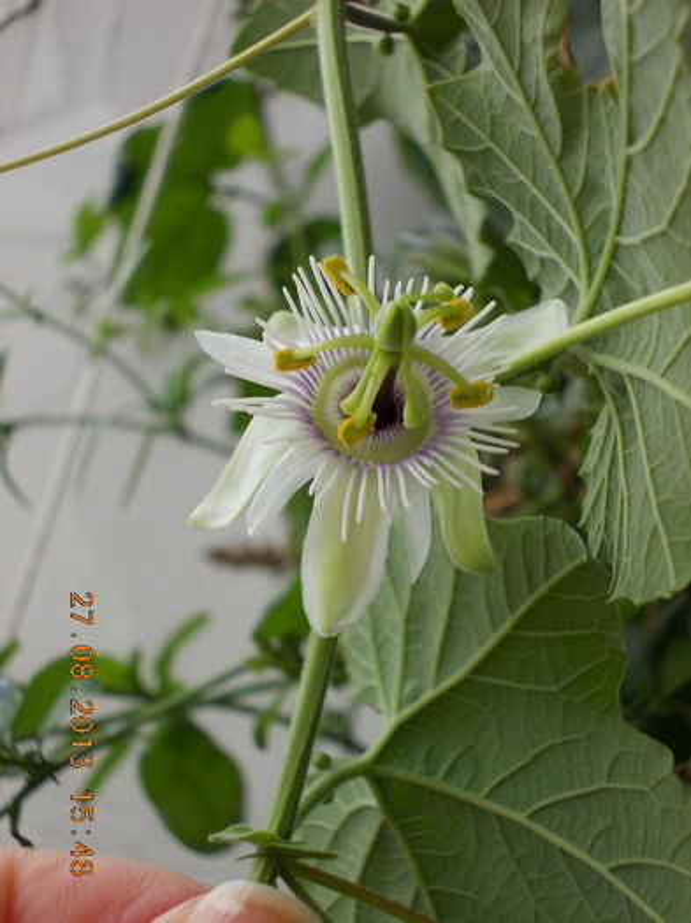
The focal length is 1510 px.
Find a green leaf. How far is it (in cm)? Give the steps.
Position in the image: (183, 201)
Edges: (146, 313), (227, 79)
Apparent size = √((227 - 146)² + (313 - 79)²) = 248 px
Actual size ≈ 4.5 cm
Depth = focal length × actual size / apparent size = 1510 × 4.5 / 248 = 27.4 cm
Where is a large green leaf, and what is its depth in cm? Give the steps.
Position in the image: (190, 783)
Edges: (164, 721), (220, 848)
Apparent size = √((220 - 164)² + (848 - 721)²) = 139 px
Actual size ≈ 2.0 cm
Depth = focal length × actual size / apparent size = 1510 × 2.0 / 139 = 21.7 cm
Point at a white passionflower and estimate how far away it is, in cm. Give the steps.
Position in the image: (373, 426)
Edges: (303, 598), (454, 289)
Apparent size = √((454 - 303)² + (598 - 289)²) = 344 px
Actual size ≈ 3.0 cm
Depth = focal length × actual size / apparent size = 1510 × 3.0 / 344 = 13.2 cm
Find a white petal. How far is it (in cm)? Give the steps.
Position in the image: (341, 559)
Edges: (326, 637), (349, 470)
Apparent size = √((349 - 326)² + (637 - 470)²) = 169 px
Actual size ≈ 1.4 cm
Depth = focal length × actual size / apparent size = 1510 × 1.4 / 169 = 12.5 cm
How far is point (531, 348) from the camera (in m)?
0.131
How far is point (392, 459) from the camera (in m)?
0.131
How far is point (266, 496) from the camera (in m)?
0.131
